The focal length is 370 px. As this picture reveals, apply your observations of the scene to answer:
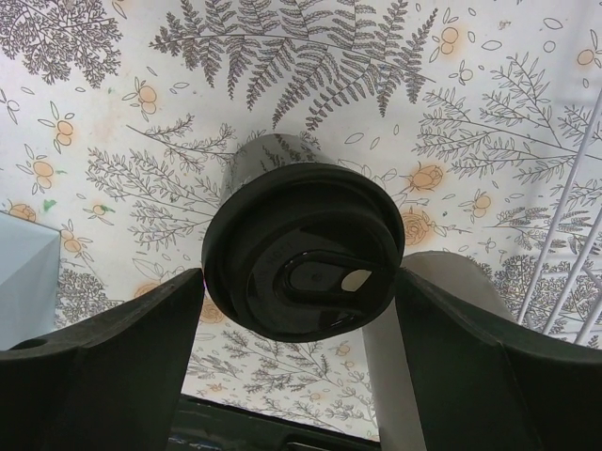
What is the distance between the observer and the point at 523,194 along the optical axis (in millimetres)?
247

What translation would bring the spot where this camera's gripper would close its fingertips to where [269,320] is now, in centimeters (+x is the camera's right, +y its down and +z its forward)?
(-1.2, 2.0, 0.8)

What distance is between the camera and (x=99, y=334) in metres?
0.081

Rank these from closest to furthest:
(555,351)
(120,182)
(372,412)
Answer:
(555,351)
(120,182)
(372,412)

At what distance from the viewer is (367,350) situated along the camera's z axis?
266 mm

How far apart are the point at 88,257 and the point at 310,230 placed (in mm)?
224

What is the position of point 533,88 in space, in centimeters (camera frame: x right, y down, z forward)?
(13.6, -8.3, 21.4)

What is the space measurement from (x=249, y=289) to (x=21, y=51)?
0.665 ft

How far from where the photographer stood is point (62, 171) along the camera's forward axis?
0.248 meters

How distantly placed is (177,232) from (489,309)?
218mm

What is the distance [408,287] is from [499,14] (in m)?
0.167

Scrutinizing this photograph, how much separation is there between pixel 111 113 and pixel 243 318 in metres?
0.163

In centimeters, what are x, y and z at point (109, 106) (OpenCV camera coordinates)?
(-11.8, -7.6, 22.6)

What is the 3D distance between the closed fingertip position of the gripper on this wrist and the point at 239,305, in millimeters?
26

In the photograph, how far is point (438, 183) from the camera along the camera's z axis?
245 mm

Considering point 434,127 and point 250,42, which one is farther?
point 434,127

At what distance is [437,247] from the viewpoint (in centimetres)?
26.9

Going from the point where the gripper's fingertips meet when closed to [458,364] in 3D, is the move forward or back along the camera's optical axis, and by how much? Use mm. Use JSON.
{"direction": "back", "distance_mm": 61}

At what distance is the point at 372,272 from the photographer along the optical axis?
15.5 centimetres

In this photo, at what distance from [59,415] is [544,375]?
0.081 m

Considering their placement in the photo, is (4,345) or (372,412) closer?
(4,345)

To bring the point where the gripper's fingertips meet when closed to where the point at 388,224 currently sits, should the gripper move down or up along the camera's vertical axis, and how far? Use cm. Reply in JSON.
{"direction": "up", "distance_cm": 2.1}

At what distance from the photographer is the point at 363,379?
13.46 inches

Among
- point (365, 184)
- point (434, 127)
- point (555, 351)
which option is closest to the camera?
point (555, 351)

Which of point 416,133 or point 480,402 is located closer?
point 480,402

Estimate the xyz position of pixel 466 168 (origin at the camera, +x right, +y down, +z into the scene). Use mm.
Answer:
(107, -40, 239)

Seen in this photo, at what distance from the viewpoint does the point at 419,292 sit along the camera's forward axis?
11.7 centimetres
